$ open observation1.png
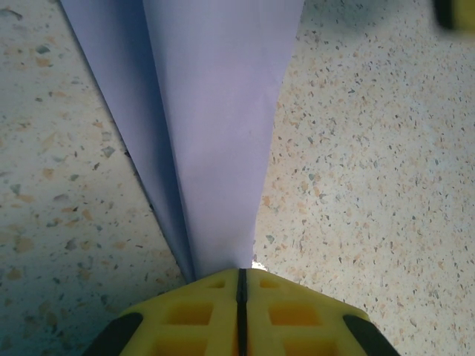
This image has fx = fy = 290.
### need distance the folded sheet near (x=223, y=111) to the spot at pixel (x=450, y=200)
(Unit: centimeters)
16.6 cm

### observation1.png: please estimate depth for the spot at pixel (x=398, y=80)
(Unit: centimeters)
16.8 cm

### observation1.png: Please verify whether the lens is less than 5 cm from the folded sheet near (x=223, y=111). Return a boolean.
false

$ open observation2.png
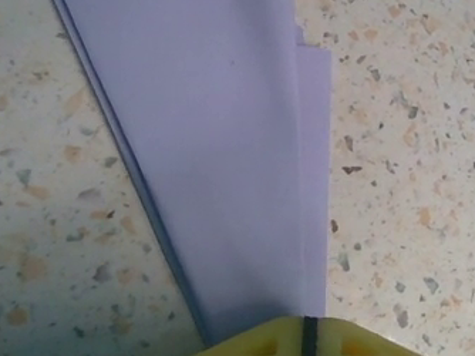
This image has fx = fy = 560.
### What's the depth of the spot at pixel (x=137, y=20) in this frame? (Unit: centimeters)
9.3 cm

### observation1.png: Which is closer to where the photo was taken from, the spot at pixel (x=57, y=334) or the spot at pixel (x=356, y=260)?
the spot at pixel (x=57, y=334)

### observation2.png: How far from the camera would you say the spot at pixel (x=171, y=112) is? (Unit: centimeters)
9.4 cm

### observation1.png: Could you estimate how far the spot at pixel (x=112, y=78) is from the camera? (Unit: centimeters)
8.2 cm

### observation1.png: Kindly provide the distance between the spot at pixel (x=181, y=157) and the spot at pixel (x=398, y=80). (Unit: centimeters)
14.7 cm

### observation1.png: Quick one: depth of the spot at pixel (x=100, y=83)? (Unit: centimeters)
8.2 cm

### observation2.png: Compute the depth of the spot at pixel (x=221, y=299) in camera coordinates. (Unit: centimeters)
9.4 cm

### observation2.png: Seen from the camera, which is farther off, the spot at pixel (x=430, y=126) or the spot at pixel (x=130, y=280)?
the spot at pixel (x=430, y=126)

